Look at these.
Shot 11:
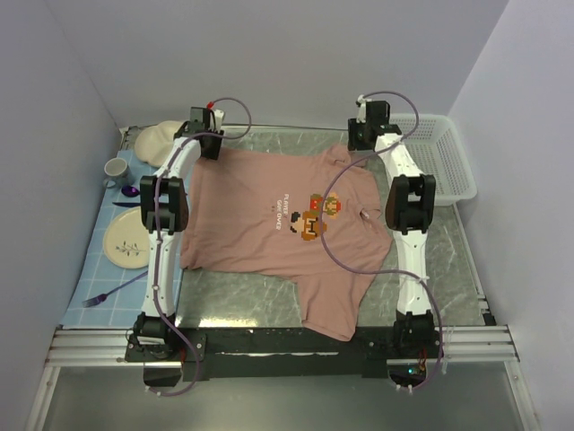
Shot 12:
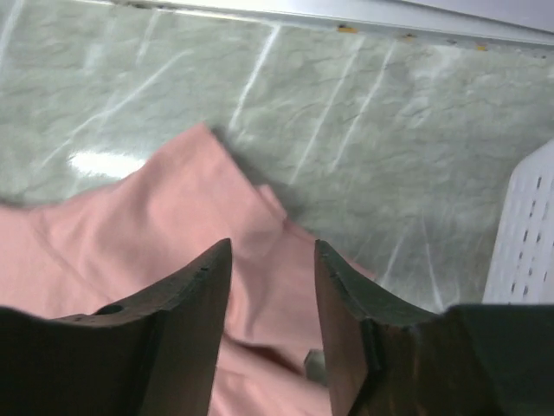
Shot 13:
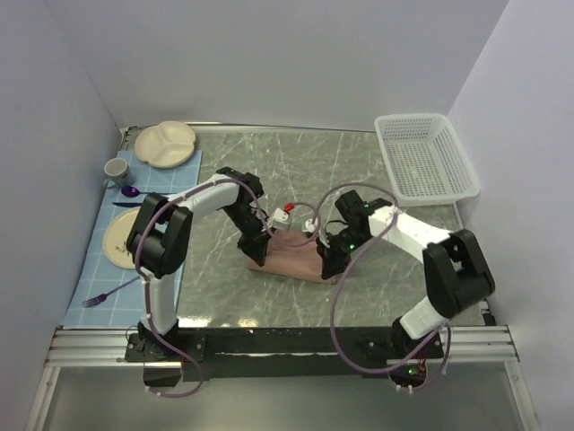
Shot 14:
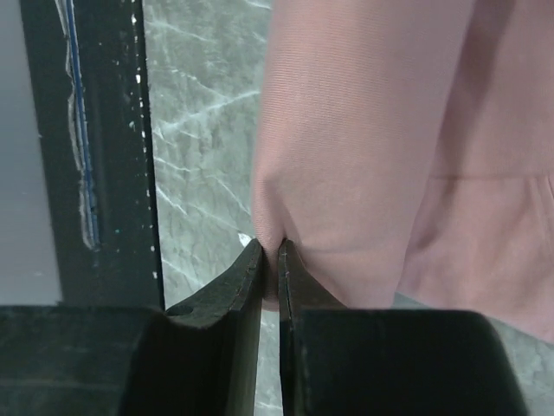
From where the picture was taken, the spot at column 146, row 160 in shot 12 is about 19.6 cm away.
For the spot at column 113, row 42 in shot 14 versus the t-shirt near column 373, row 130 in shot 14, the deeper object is the spot at column 113, row 42 in shot 14.
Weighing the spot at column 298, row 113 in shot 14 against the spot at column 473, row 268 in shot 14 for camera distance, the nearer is the spot at column 298, row 113 in shot 14.
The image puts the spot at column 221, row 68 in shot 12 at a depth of 18.8 cm.
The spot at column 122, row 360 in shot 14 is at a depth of 3.3 cm.
